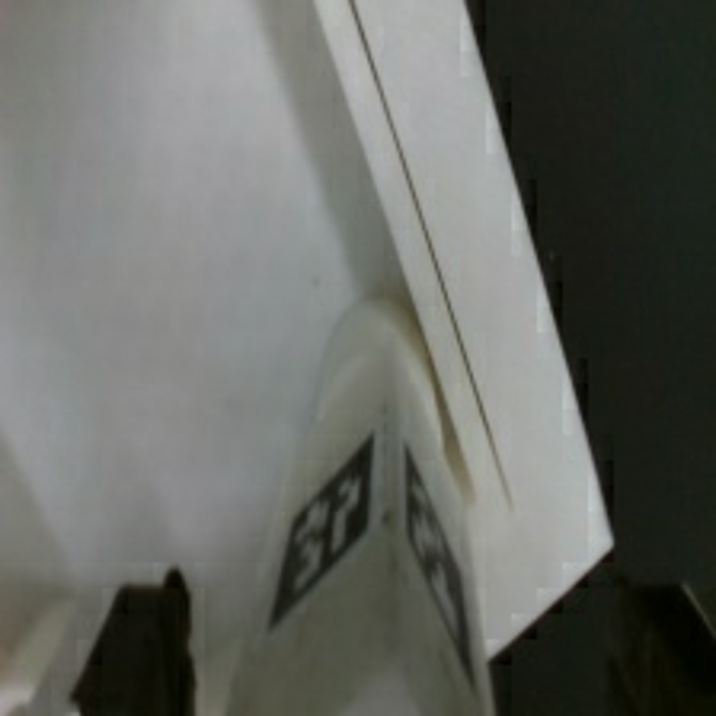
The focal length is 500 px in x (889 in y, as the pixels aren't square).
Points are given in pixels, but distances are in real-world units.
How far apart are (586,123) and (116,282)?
0.451 feet

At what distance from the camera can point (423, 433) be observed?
111mm

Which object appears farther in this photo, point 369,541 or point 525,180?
point 525,180

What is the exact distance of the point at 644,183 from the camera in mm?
145

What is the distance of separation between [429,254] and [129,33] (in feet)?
0.288

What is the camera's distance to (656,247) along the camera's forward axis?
5.84 inches

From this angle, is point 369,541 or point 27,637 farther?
point 27,637

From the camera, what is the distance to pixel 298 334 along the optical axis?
152mm

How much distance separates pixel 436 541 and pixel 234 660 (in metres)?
0.100

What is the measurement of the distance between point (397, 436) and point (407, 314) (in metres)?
0.055

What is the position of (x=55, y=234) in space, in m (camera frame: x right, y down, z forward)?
(-0.089, -0.019, 0.147)

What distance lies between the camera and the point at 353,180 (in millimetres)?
143

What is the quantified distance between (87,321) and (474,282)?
0.371 ft

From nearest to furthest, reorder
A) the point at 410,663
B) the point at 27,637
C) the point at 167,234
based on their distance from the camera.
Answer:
the point at 410,663 < the point at 167,234 < the point at 27,637

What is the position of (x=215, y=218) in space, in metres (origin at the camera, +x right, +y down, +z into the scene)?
(-0.042, -0.022, 0.146)

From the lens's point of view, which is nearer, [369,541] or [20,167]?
[369,541]

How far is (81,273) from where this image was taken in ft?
0.488

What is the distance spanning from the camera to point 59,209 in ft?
0.477

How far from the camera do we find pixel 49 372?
0.507 feet

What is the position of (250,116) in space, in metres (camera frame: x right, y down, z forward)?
(-0.031, -0.037, 0.140)

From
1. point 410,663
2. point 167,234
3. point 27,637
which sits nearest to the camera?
point 410,663

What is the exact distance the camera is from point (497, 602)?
138 mm
